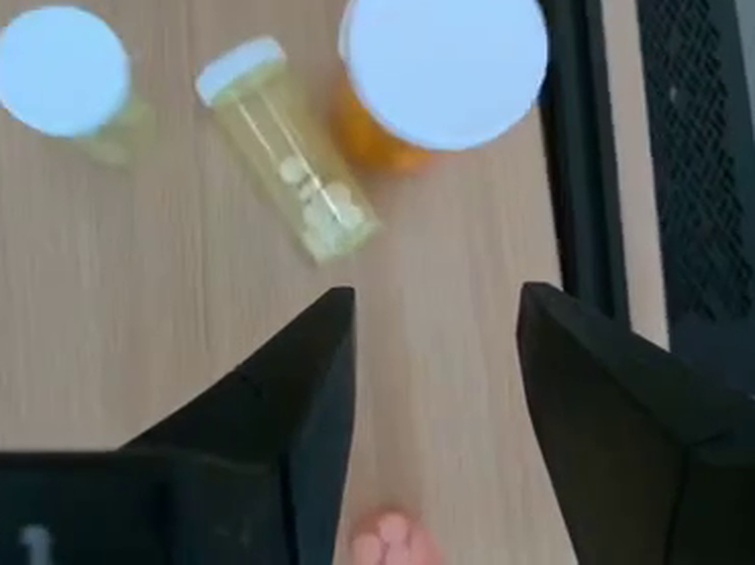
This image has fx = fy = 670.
### If this image were rotated a full 360 degrees, on which side of the pale yellow bottle near (x=290, y=180) would the large orange bottle near (x=433, y=56) be, right or left?
right

### So that the arms' paths don't cross, which object should the left-hand arm in the image handle, the large orange bottle near (x=433, y=56) or the pale yellow bottle near (x=290, y=180)?
the pale yellow bottle

